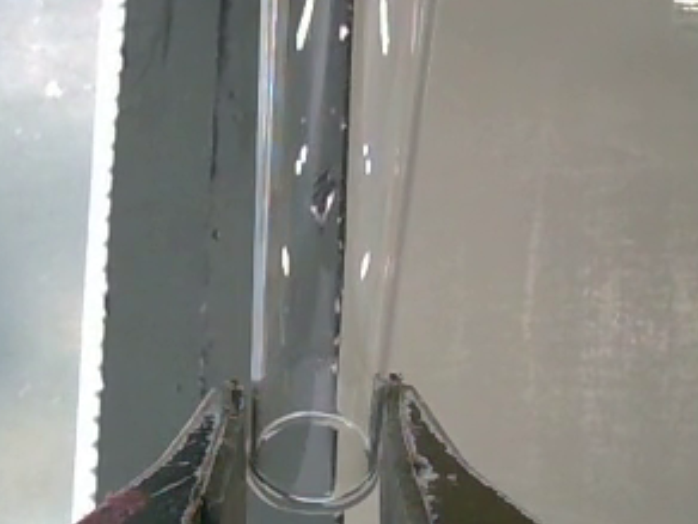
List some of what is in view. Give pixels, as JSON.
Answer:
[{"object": "clear glass tube", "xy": [335, 108]}]

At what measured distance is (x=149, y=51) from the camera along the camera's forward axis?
0.413 meters

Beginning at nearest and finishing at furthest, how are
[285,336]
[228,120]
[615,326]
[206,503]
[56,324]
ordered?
1. [206,503]
2. [285,336]
3. [615,326]
4. [228,120]
5. [56,324]

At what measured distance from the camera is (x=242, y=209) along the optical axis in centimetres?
38.0

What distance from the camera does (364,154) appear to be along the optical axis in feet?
0.351

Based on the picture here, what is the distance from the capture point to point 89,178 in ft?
1.374

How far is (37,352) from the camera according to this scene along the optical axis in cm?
41.9

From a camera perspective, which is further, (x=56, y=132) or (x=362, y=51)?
(x=56, y=132)

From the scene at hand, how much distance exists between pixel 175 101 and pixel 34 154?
82mm

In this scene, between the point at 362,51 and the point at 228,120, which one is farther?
the point at 228,120

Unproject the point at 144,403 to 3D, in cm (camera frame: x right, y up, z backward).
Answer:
(-8.5, -5.9, -38.9)

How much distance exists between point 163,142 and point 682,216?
21.4 cm

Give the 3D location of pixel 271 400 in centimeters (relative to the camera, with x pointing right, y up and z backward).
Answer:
(-1.1, -1.9, -13.0)

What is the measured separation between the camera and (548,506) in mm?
313

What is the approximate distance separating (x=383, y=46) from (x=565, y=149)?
23.6 cm

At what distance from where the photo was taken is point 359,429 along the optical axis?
0.422ft

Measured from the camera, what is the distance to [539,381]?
32.0cm

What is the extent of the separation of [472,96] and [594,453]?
0.440 feet
